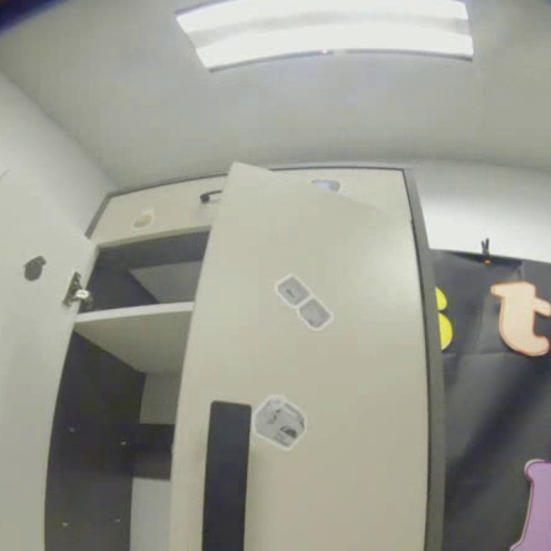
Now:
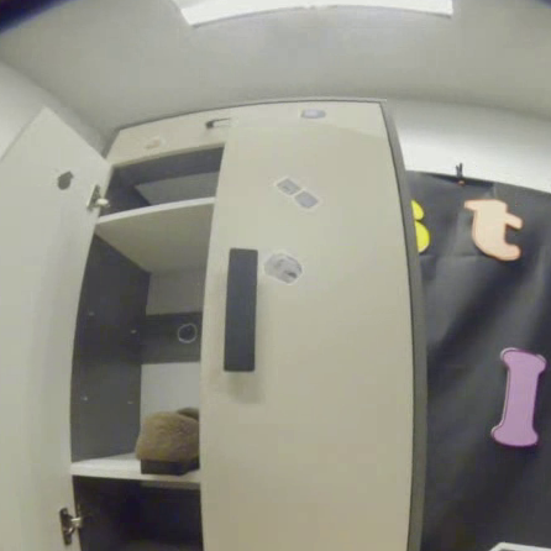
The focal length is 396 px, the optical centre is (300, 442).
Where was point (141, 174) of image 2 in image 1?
[132, 257]
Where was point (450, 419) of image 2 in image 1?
[466, 539]
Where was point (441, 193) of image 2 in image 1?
[466, 276]
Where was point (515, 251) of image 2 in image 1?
[544, 344]
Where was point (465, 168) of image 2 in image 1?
[491, 244]
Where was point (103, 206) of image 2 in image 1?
[83, 300]
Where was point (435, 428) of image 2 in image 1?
[449, 547]
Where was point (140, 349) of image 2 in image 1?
[131, 460]
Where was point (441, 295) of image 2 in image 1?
[463, 402]
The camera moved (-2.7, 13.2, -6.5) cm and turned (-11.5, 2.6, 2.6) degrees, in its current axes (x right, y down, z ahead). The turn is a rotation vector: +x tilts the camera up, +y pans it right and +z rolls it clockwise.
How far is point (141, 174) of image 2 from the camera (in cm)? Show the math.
Same point in image 1: (132, 257)
Lens distortion: too large to triangulate
Depth ≈ 56.0 cm
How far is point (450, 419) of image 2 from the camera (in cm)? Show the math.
Same point in image 1: (466, 539)
Lens distortion: too large to triangulate
Depth ≈ 99.5 cm
